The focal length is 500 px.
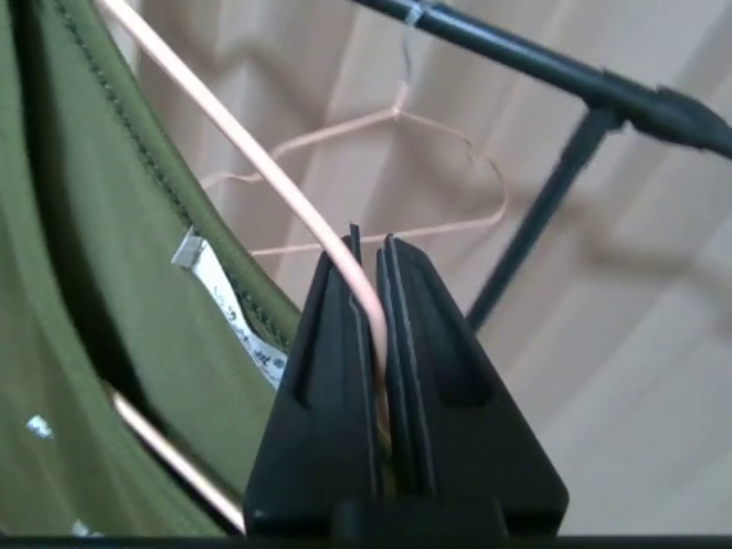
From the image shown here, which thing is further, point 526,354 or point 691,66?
point 526,354

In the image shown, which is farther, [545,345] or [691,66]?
[545,345]

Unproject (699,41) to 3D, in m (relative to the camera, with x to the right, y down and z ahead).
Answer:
(0.307, -0.215, 0.467)

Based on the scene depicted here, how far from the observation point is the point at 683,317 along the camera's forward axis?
63.4 centimetres

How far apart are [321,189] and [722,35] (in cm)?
44.2

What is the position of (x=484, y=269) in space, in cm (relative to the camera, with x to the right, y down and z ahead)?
(15.5, -0.7, 65.8)

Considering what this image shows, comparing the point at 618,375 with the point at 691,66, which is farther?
the point at 618,375

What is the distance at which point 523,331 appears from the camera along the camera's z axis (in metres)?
0.691

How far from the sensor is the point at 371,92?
1.896 ft

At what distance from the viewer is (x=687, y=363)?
665 millimetres

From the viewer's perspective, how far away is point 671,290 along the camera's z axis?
2.028 feet

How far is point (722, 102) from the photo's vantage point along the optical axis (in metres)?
0.496

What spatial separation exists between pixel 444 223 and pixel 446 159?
0.084m

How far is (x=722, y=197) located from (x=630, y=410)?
335mm

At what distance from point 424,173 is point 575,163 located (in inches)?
10.27

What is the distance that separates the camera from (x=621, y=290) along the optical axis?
0.633 m

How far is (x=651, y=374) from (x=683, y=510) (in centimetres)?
23.9

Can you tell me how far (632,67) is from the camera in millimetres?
499

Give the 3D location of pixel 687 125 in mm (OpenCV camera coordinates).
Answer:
(206, -96, 326)

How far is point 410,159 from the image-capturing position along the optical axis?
0.609 m

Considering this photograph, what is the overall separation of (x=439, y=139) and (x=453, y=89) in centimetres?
5.9
